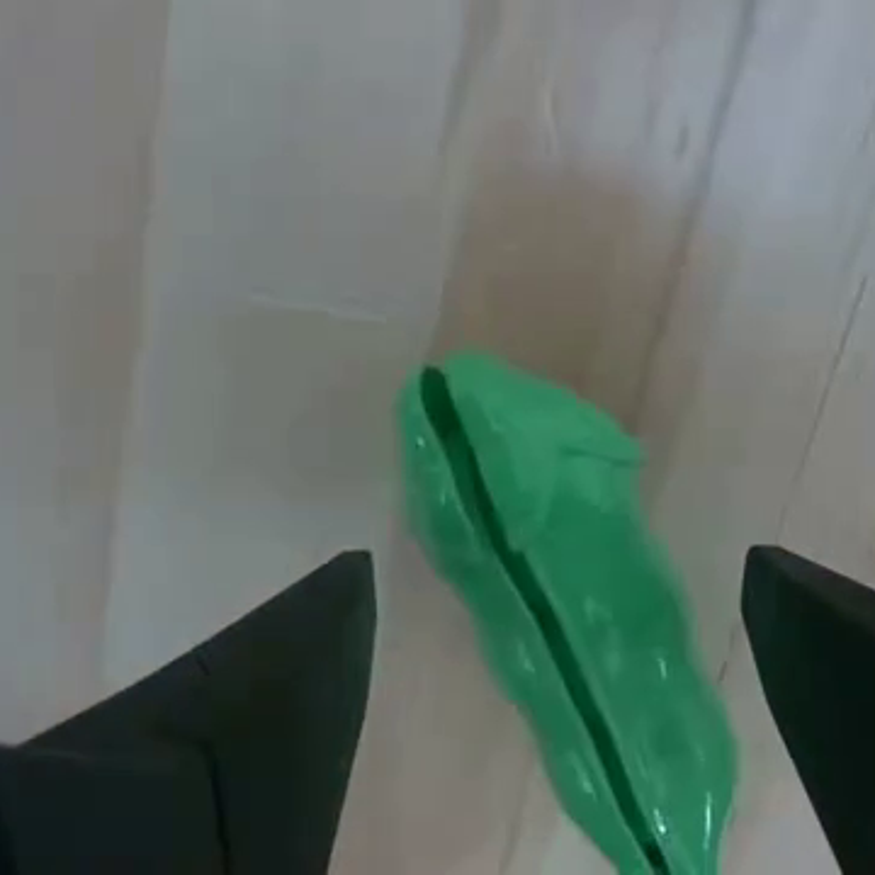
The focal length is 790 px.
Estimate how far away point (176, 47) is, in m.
0.108
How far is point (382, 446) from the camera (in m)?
0.128
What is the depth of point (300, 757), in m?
0.076
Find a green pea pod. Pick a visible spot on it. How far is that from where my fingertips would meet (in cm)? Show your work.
Where the fingertips would meet: at (564, 577), depth ~ 10.9 cm
Green pea pod: at (555, 572), depth ~ 10.6 cm
Forward = object depth - fingertip depth = 10.6 - 10.9 = -0.3 cm
Right of the fingertips ~ -0.1 cm
Down from the fingertips ~ -0.1 cm
Straight-line distance = sqrt(forward**2 + right**2 + down**2) = sqrt((-0.3)**2 + (-0.1)**2 + (-0.1)**2) = 0.3 cm
